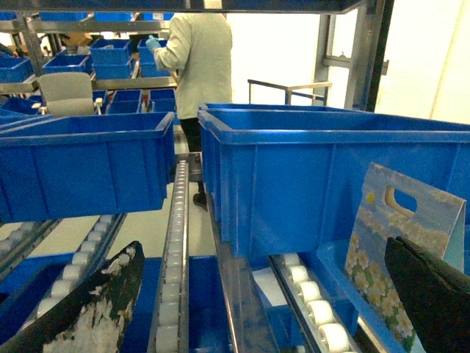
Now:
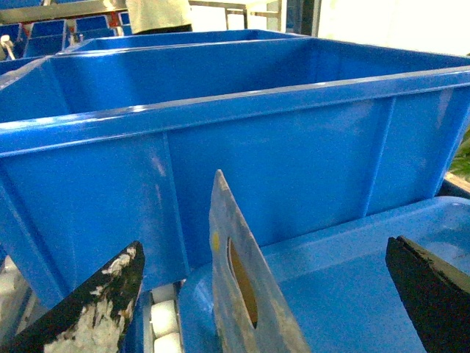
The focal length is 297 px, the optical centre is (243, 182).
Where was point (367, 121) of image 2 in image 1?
[438, 157]
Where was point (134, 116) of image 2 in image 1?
[324, 134]
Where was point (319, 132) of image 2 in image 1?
[409, 159]
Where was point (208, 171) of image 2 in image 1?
[346, 172]
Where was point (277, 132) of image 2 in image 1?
[386, 155]
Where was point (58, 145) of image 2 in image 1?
[288, 143]
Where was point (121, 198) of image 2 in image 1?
[300, 180]
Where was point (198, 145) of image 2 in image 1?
[346, 156]
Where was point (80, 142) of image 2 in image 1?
[297, 143]
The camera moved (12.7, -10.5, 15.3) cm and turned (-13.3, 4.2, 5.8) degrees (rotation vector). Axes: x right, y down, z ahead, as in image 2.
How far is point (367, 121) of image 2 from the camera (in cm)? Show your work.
In image 1: (438, 157)
Lens distortion: small
Corrected for the turn = (438, 157) rotated by (13.3, -4.2, -5.8) degrees = (411, 69)
Disparity in y = 69 − 121 = -52 px
Pixels from centre = 69 − 182 = -113 px
Depth = (focal length × move down − pixels from centre × move ahead) ÷ disparity = (297 × (-10.5) − (-113) × 15.3) ÷ (-52) = (-3118.5 − (-1728.9)) ÷ (-52) = -1389.6 ÷ (-52) = 26.7 cm
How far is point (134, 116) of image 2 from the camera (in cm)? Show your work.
In image 1: (324, 134)
Lens distortion: small
Corrected for the turn = (324, 134) rotated by (13.3, -4.2, -5.8) degrees = (297, 53)
Disparity in x = 297 − 134 = 163 px
Pixels from centre = 297 − 243 = 54 px
Depth = (focal length × move right − pixels from centre × move ahead) ÷ disparity = (297 × 12.7 − 54 × 15.3) ÷ 163 = (3771.9 − 826.2) ÷ 163 = 2945.7 ÷ 163 = 18.1 cm
